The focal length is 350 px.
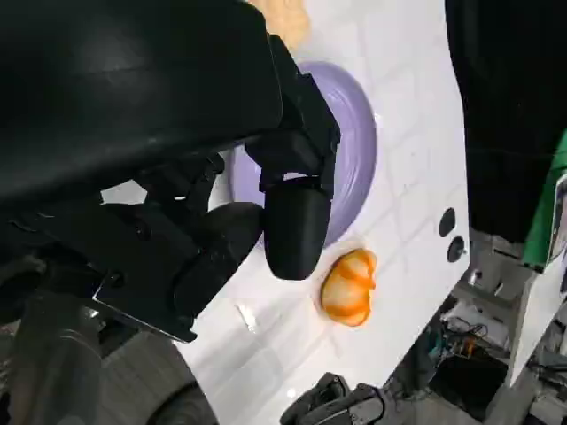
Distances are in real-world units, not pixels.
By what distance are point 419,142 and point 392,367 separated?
42.3cm

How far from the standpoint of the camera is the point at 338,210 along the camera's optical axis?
41.8 centimetres

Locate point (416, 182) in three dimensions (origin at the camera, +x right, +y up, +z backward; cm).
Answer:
(19.9, 4.8, -54.1)

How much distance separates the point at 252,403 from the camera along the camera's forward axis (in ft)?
1.40

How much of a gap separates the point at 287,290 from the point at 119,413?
0.98 m

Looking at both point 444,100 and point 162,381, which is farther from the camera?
point 162,381

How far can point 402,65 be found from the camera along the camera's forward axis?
44.7 centimetres

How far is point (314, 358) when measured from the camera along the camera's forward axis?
0.48m

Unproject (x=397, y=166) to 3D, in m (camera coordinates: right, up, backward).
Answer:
(0.155, 0.067, -0.496)

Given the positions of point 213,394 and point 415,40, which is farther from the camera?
point 415,40

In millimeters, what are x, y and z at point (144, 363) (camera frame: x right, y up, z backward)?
(-441, -462, -1065)

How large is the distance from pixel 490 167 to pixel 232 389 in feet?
2.54

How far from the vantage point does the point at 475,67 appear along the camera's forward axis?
737 mm

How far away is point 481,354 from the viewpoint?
194.5 centimetres

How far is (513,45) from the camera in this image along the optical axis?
671 mm

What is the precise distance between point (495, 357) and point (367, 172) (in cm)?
200.0

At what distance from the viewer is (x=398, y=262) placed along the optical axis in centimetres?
56.7

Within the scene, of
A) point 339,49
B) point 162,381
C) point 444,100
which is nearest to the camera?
point 339,49

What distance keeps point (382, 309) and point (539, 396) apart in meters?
2.61

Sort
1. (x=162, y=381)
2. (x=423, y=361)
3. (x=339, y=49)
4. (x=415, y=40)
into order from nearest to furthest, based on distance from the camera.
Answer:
(x=339, y=49)
(x=415, y=40)
(x=162, y=381)
(x=423, y=361)

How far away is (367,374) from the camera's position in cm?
60.2

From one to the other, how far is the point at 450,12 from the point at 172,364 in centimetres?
123.0
